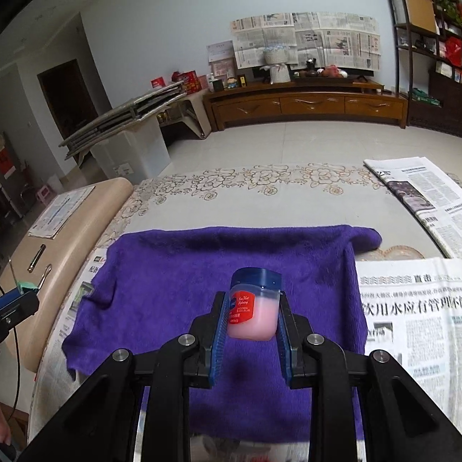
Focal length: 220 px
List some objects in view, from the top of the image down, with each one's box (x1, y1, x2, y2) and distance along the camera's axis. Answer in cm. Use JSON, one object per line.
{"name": "wooden tv cabinet", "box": [203, 79, 408, 131], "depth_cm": 158.5}
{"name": "purple towel", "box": [63, 225, 381, 442], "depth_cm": 26.6}

